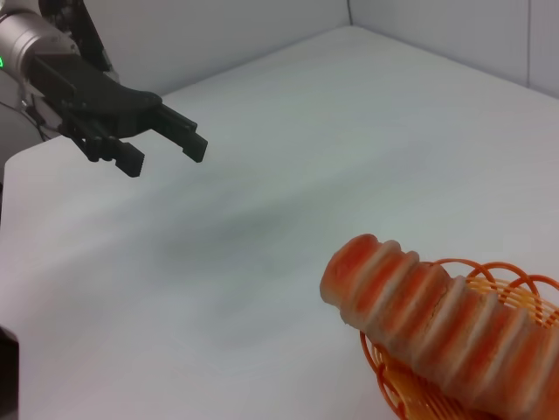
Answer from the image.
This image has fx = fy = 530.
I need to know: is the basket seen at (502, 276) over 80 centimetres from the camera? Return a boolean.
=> False
